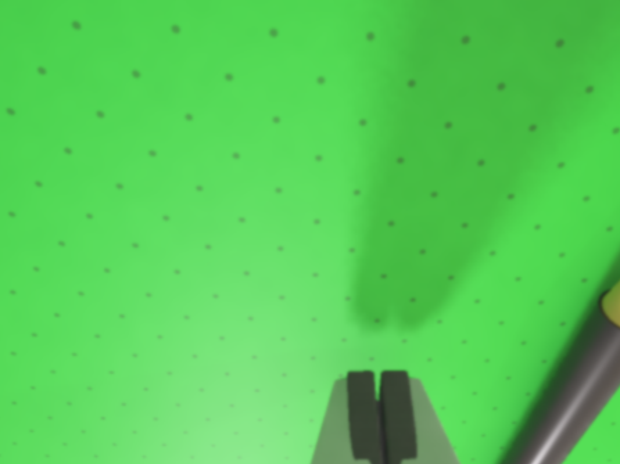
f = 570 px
How much is the distance from the marker at (592, 370) to the spot at (201, 232)? No need to be exact.

8 cm

quick check: the spot at (477, 200) or the spot at (203, 364) closer to cam?

The spot at (477, 200)

Given the spot at (558, 304) and the spot at (472, 459), return the one farther from the camera.

The spot at (472, 459)

Which has the lower depth value, the spot at (412, 58) or the spot at (201, 232)?

The spot at (412, 58)

Tell me if the marker at (592, 370) is beyond 4 cm from the camera.

Yes

